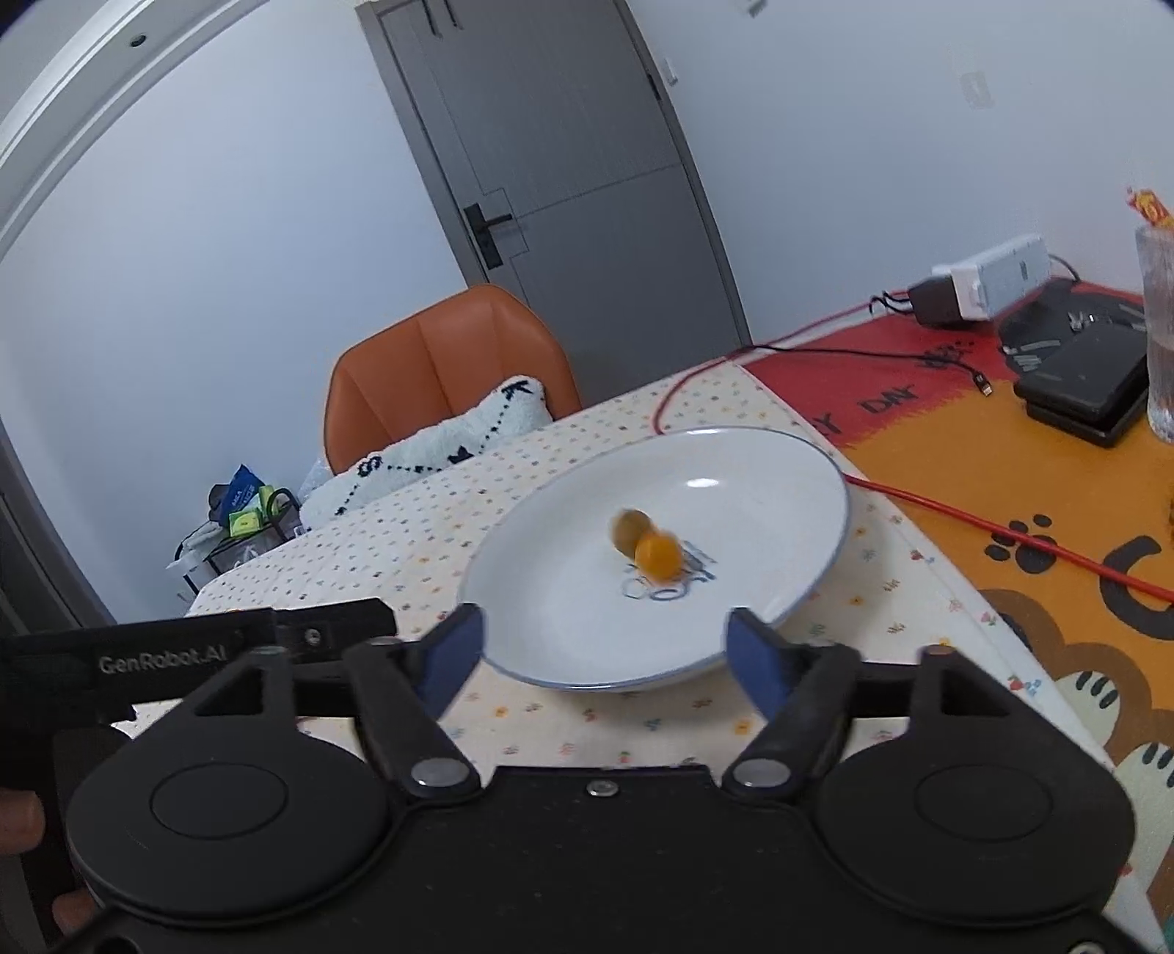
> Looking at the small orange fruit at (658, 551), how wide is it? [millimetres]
About 26 millimetres
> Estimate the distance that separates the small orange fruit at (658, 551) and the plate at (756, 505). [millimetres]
About 66 millimetres
